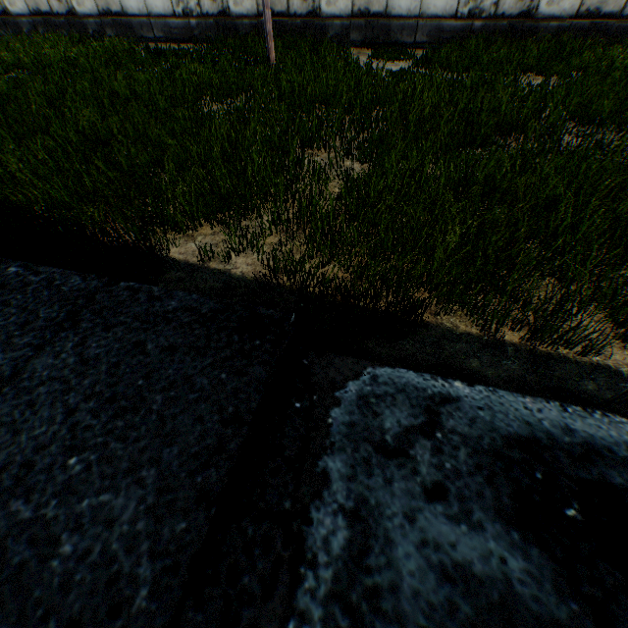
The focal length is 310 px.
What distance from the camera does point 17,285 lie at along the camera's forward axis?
9.77 ft

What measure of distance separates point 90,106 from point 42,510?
9.04 meters

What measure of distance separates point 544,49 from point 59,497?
1506 centimetres

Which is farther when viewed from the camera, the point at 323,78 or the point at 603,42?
the point at 603,42

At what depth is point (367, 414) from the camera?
96.7 inches

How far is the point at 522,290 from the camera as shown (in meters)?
3.41

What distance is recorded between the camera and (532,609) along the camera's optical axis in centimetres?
157

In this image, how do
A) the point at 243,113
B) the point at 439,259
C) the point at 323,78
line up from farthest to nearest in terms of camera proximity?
the point at 323,78, the point at 243,113, the point at 439,259

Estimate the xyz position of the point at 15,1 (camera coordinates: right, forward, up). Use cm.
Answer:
(-1337, 1405, 1398)

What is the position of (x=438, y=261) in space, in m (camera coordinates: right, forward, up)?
(1.40, 3.54, 0.59)

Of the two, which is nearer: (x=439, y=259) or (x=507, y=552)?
(x=507, y=552)

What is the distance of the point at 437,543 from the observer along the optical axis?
5.87ft

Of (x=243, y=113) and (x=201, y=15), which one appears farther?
(x=201, y=15)

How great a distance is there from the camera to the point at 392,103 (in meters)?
6.75

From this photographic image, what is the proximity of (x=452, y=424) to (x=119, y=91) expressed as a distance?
10.4 meters

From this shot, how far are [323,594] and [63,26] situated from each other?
22.4 m

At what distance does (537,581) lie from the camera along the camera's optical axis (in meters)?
1.67

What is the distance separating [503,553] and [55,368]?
321 cm

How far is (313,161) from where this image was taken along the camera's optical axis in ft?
17.6

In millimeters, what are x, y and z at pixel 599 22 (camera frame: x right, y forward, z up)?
(9199, 10133, 9420)

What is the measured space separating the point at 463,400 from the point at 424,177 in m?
3.49

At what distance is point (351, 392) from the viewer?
262cm

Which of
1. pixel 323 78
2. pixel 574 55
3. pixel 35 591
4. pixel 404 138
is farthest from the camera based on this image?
pixel 574 55
